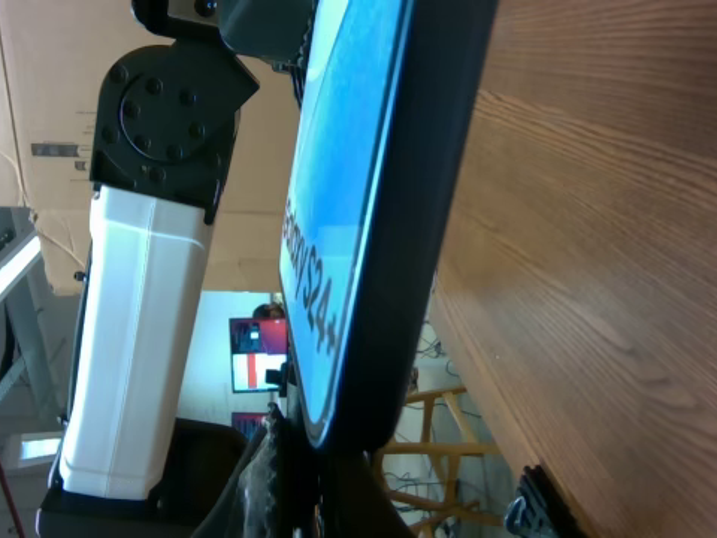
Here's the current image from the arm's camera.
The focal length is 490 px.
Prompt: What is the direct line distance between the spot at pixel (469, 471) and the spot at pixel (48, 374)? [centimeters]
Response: 310.8

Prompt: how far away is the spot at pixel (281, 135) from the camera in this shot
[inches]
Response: 29.3

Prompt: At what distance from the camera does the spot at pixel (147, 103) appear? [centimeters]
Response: 20.2

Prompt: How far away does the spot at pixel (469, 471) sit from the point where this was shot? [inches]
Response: 93.2

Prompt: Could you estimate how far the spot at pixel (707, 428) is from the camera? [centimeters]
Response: 35.7

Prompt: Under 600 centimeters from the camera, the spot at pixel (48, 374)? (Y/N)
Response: Y.

